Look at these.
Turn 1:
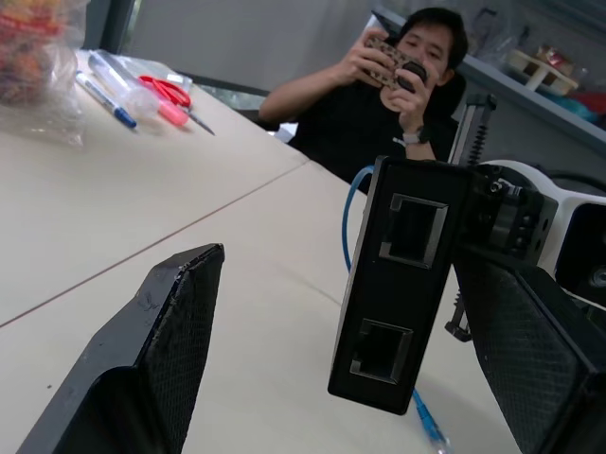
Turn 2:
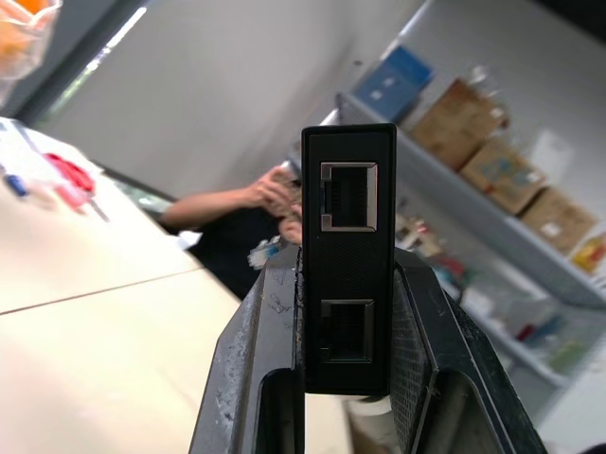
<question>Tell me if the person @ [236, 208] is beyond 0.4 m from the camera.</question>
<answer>Yes</answer>
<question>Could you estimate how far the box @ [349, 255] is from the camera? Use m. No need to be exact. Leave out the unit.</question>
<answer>0.08</answer>
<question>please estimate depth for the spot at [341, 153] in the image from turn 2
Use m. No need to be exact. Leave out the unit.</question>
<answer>0.08</answer>
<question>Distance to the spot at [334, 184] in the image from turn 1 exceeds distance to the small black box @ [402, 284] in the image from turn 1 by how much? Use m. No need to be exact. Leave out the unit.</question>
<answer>0.62</answer>
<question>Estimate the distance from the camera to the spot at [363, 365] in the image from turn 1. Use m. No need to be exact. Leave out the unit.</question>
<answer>0.10</answer>
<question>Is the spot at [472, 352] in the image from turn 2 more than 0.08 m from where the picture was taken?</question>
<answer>No</answer>
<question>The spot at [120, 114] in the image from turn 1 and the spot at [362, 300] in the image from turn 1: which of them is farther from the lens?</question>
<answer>spot at [120, 114] in the image from turn 1</answer>
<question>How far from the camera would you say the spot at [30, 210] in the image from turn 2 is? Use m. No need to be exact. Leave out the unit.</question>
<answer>0.44</answer>
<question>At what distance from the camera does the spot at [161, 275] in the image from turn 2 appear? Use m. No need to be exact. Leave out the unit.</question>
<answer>0.57</answer>
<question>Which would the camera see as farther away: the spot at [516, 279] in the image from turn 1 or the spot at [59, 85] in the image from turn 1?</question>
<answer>spot at [59, 85] in the image from turn 1</answer>
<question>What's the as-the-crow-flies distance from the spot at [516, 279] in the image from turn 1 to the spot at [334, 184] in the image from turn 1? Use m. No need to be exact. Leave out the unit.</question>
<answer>0.64</answer>
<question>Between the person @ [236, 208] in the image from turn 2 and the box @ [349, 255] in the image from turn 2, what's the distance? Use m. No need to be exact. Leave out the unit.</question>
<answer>0.88</answer>
